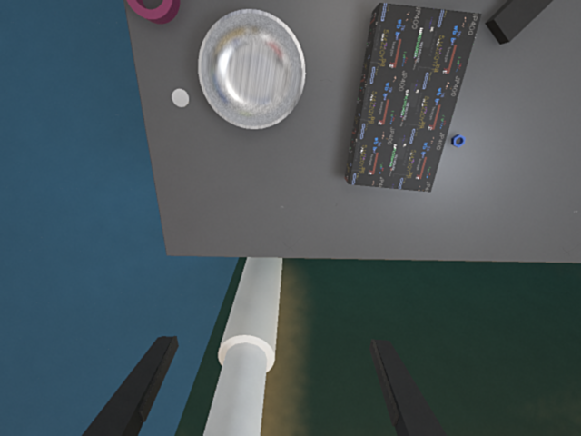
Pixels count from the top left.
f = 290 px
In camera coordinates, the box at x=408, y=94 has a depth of 301 mm.
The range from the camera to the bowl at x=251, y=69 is 317 mm.
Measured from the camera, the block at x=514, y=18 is 287 mm away.
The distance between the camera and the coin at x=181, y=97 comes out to 331 mm.
